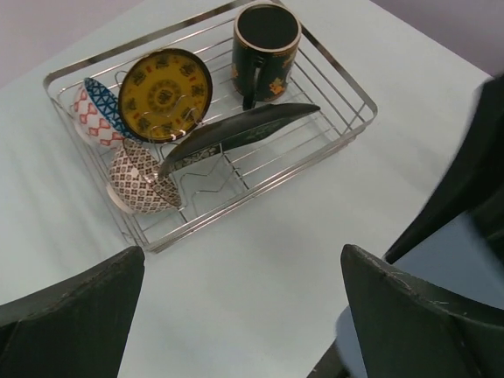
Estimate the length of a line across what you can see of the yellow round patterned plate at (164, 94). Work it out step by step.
Physical size ≈ 14.8 cm
Opposite edges: (129, 131), (200, 59)
Apparent size = √((200 − 129)² + (131 − 59)²) = 101 px
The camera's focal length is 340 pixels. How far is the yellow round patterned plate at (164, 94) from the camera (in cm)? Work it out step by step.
Depth = focal length × physical size ÷ apparent size = 340 × 14.8 ÷ 101 = 49.8 cm
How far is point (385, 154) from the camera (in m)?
0.599
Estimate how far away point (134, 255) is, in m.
0.137
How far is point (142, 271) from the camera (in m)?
0.150
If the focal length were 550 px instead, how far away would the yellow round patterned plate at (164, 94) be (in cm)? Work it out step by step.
Depth = focal length × physical size ÷ apparent size = 550 × 14.8 ÷ 101 = 80.6 cm
